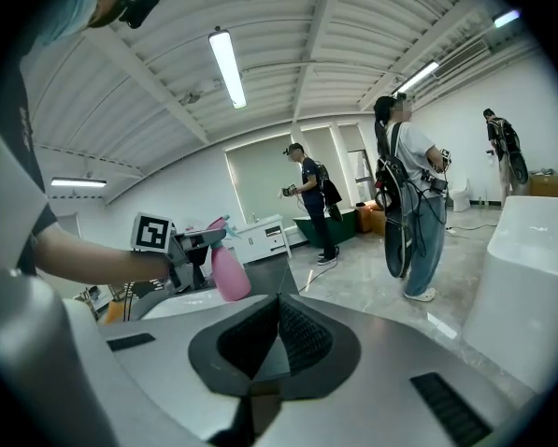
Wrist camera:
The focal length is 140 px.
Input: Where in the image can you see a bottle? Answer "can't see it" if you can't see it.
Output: (227, 274)
